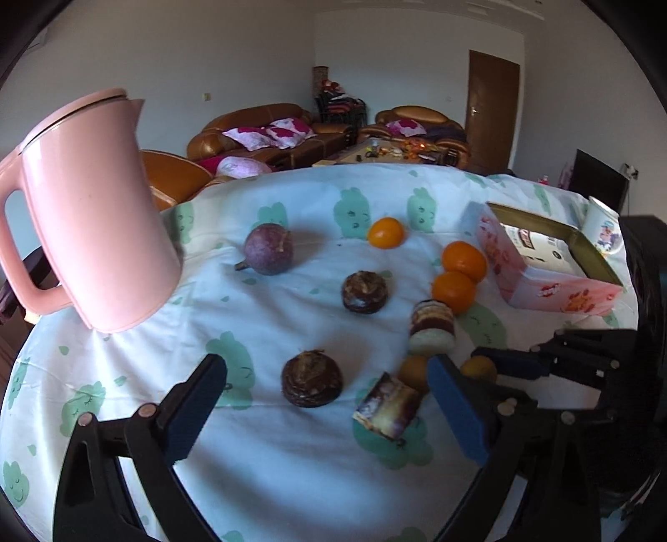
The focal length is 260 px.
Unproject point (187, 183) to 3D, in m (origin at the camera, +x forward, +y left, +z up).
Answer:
(0.879, 0.570, 0.419)

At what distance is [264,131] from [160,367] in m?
2.577

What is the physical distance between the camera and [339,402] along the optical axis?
0.150 m

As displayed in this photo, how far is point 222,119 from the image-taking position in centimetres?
205.5

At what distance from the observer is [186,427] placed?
0.068 metres

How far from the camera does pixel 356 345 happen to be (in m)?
0.183

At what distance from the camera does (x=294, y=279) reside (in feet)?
0.794

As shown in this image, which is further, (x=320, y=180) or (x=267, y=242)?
(x=320, y=180)

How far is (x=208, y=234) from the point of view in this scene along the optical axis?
278 mm

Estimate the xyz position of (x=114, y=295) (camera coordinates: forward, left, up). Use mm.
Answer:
(174, 194, -10)

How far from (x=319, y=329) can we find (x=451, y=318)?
98 millimetres

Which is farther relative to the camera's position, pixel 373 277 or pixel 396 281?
pixel 396 281

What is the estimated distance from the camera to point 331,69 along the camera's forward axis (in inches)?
127.66

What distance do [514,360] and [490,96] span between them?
4.726 m

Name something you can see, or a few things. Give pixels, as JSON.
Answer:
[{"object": "dark water chestnut", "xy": [311, 383]}]

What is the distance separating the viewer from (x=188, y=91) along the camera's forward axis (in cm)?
168.2

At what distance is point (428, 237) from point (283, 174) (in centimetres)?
19.5

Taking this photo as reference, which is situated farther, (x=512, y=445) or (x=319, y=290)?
(x=319, y=290)
